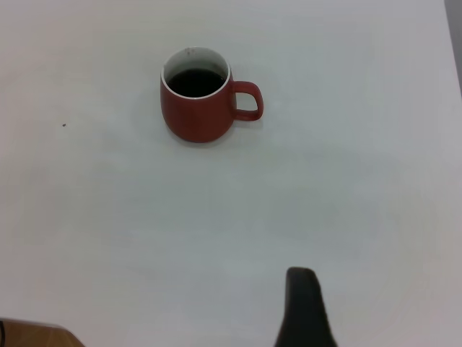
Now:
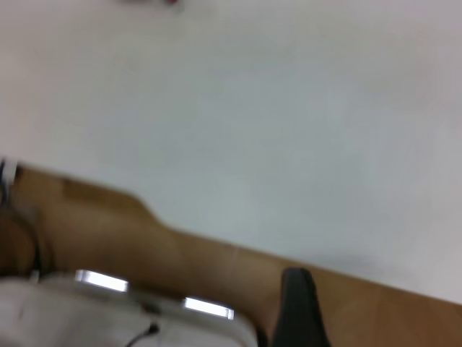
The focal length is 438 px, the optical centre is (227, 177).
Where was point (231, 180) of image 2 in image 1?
[158, 293]
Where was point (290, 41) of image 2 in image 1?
[203, 160]
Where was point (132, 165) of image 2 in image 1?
[49, 292]
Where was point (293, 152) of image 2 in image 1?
[218, 257]
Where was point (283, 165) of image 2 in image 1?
[209, 270]
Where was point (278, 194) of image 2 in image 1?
[207, 301]
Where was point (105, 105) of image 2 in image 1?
[21, 233]
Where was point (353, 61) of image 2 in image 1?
[260, 172]
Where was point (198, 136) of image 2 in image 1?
[121, 252]
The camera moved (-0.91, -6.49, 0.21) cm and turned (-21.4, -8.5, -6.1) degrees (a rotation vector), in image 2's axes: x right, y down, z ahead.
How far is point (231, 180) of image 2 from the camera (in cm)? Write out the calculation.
In image 1: (158, 293)
Lens distortion: small
With the camera's turn undone = (158, 293) rotated by (21.4, 8.5, 6.1) degrees = (222, 122)
Parallax in y = 122 - 180 = -58 px
Pixels from centre = 122 - 177 = -55 px
Depth = (focal length × move down - pixels from centre × move ahead) / parallax = (438 × (-6.49) - (-55) × 0.21) / (-58) = (-2842.62 - (-11.55)) / (-58) = -2831.07 / (-58) = 48.8 cm
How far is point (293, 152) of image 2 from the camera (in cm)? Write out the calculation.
In image 1: (218, 257)
Lens distortion: small
With the camera's turn undone = (218, 257) rotated by (21.4, 8.5, 6.1) degrees = (284, 94)
Parallax in y = 94 - 152 = -58 px
Pixels from centre = 94 - 177 = -83 px
Depth = (focal length × move down - pixels from centre × move ahead) / parallax = (438 × (-6.49) - (-83) × 0.21) / (-58) = (-2842.62 - (-17.43)) / (-58) = -2825.19 / (-58) = 48.7 cm
